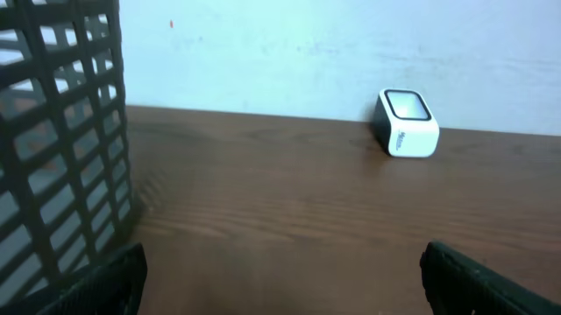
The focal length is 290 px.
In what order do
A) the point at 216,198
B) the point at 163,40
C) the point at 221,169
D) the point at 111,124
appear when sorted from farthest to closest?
the point at 163,40, the point at 221,169, the point at 216,198, the point at 111,124

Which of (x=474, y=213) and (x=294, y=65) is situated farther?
(x=294, y=65)

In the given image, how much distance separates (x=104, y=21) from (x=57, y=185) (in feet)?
0.41

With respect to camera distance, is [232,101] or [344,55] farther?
[232,101]

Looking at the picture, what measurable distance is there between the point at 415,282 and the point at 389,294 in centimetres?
3.6

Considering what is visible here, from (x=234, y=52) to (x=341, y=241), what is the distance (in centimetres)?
41.5

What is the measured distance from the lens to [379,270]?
11.74 inches

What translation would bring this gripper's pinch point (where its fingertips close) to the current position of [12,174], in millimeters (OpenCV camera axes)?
(-137, -25, 48)

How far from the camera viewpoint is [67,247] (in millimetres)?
192

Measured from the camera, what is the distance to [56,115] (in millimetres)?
168

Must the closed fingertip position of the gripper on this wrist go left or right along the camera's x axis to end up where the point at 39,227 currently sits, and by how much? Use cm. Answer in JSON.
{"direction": "left", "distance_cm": 14.1}

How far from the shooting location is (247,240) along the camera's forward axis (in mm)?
321

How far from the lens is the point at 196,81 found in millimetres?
591

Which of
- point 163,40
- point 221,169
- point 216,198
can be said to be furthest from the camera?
point 163,40

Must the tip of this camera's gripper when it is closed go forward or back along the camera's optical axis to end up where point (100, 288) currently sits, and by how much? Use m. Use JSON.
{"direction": "back", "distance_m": 0.019}

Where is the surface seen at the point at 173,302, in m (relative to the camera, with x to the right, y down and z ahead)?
(-0.099, 0.129, 0.254)

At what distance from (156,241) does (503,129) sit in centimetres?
74.4

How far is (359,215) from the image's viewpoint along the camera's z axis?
0.37 m

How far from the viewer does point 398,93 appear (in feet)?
1.77

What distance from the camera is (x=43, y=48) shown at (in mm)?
152

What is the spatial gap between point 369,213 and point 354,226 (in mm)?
36

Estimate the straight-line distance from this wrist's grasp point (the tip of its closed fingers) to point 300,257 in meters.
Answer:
0.22

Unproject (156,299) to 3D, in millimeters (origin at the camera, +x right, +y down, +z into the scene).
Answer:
(-114, 127, 254)

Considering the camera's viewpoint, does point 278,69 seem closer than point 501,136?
Yes

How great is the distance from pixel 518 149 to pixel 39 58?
0.75 m

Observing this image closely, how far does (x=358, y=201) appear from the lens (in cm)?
39.4

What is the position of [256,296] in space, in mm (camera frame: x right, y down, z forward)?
(-25, 129, 264)
